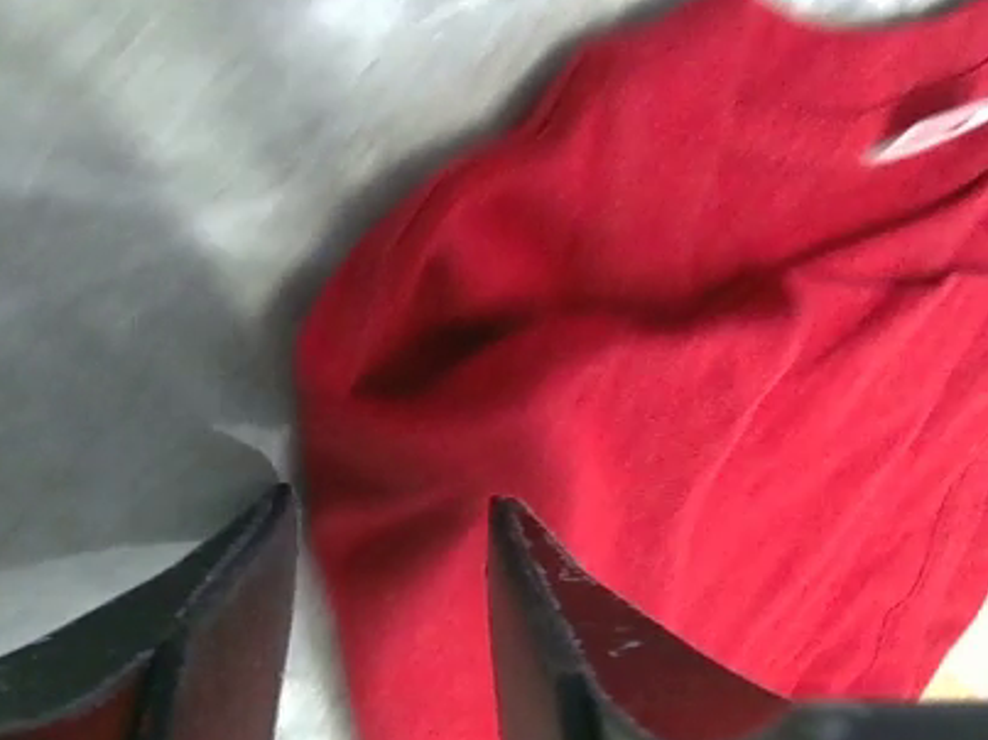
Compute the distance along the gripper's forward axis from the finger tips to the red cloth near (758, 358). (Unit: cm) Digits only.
4.1
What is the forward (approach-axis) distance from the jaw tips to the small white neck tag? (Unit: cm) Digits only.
9.0
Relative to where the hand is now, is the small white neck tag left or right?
right
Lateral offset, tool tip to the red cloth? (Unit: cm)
6.8 right
